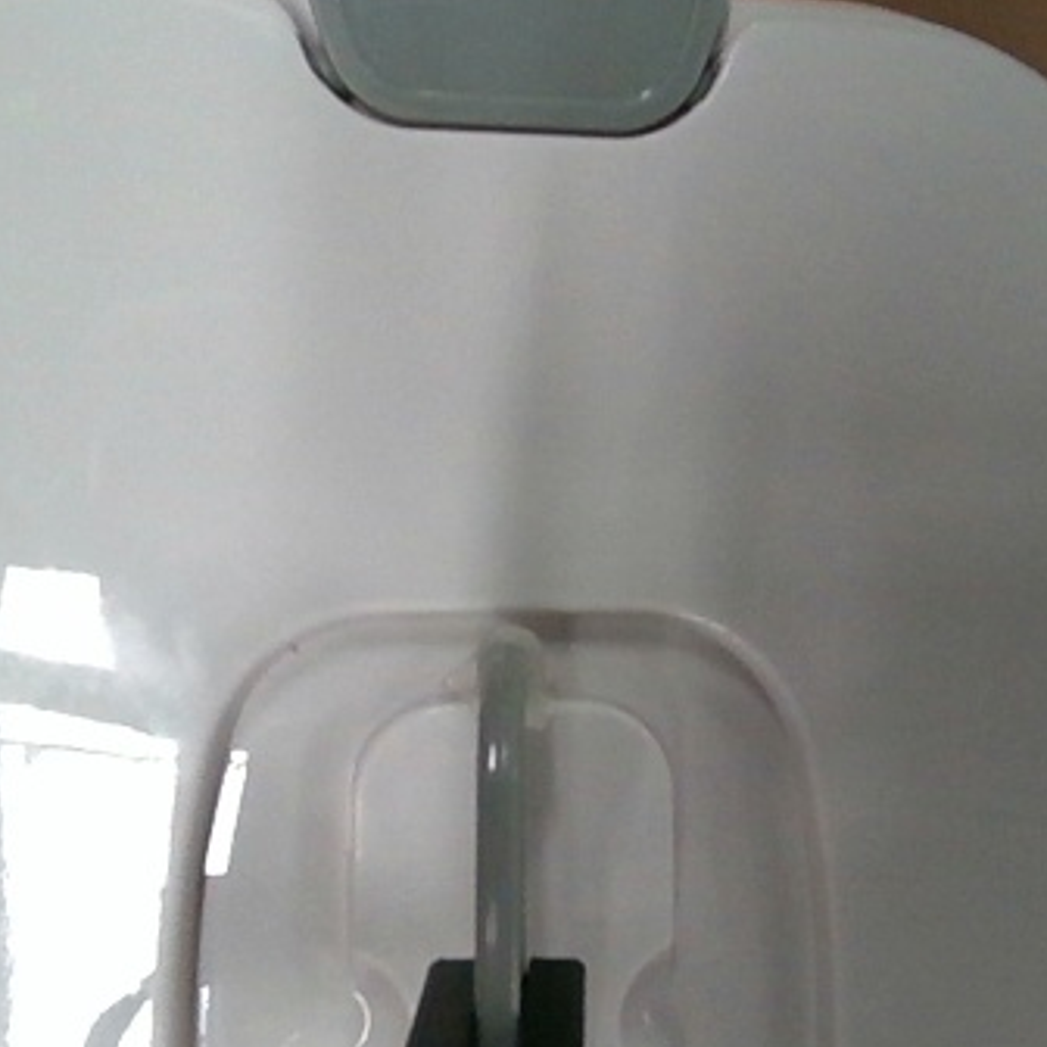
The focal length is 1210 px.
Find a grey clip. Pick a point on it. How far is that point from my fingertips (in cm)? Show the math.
Where the fingertips would meet: pixel (500, 1034), depth ≈ 16.4 cm
Grey clip: pixel (447, 32), depth ≈ 18.3 cm
Forward = object depth − fingertip depth = 18.3 − 16.4 = 1.9 cm
Right of the fingertips ≈ -0.9 cm
Down from the fingertips ≈ -14.5 cm
Total distance = √(forward² + right² + down²) = √(1.9² + (-0.9)² + (-14.5)²) = 14.7 cm
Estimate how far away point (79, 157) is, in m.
0.19
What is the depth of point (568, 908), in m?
0.19
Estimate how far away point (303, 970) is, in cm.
18.4
